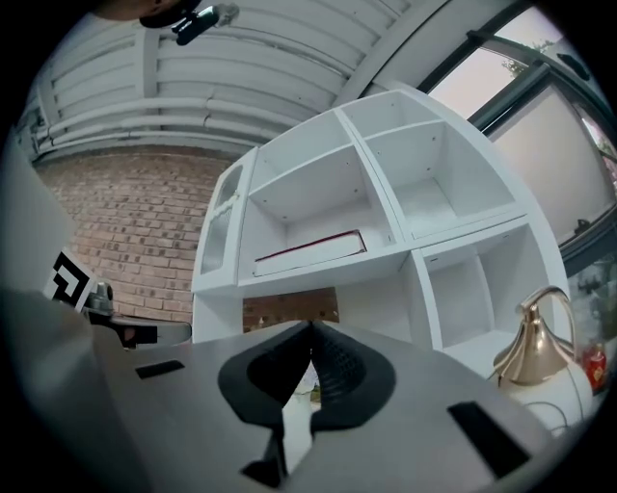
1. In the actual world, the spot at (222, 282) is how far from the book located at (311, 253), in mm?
293 millimeters
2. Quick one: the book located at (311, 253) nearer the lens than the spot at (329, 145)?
Yes
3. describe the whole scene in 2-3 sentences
The gripper is in front of a white shelving unit whose compartments are mostly empty, apart from a flat white item with a red edge on one shelf. A brick wall is on the left under a white ceiling with pipes, and there are dark-framed windows on the right. A shiny gold-coloured object with a curved handle-like top sits at the lower right, and part of a black-and-white marker shows at the far left.
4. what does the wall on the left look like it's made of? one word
Brick
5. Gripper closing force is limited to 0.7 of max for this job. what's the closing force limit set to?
0.7 of max
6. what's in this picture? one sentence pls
A fisheye view past a gripper's black fingertips toward a white shelving unit, with a brick wall on the left and windows on the right.
